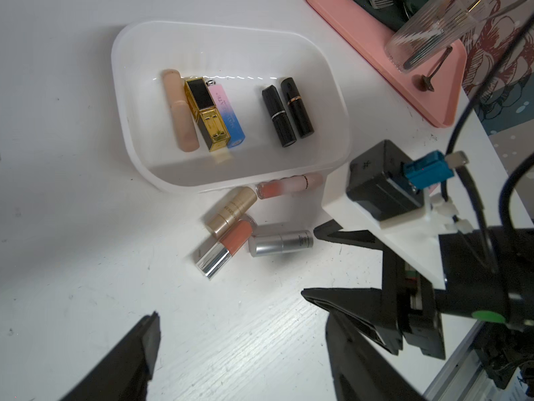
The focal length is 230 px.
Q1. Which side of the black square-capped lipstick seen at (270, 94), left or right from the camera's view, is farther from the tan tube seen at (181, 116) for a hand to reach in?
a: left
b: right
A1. b

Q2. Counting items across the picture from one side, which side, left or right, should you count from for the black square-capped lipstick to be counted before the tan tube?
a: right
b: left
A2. a

